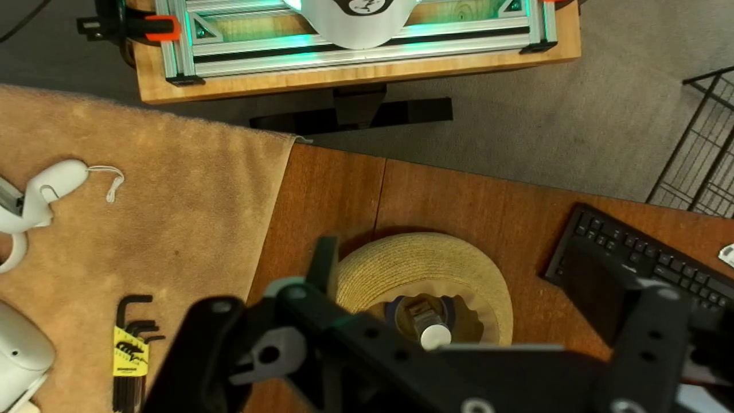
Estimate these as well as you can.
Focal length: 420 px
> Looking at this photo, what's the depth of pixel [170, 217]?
620 millimetres.
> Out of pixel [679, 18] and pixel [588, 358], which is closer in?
Pixel [588, 358].
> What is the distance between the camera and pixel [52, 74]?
1257 millimetres.
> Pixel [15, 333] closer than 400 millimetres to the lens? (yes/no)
No.
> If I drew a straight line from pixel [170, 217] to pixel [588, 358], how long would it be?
628 millimetres.
